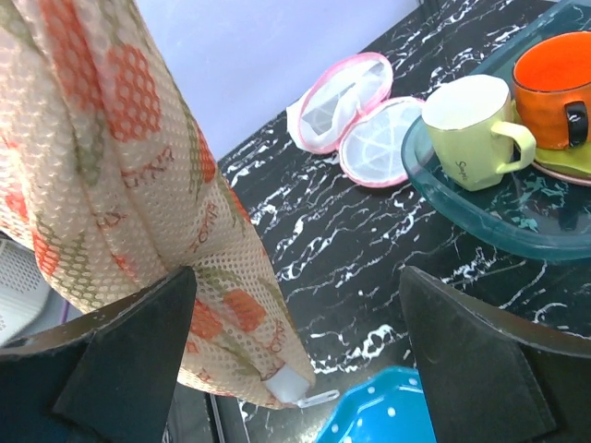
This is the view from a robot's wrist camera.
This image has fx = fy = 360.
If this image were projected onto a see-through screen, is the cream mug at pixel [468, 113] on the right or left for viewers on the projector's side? right
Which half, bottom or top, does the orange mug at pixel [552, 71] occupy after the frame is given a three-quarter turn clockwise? top
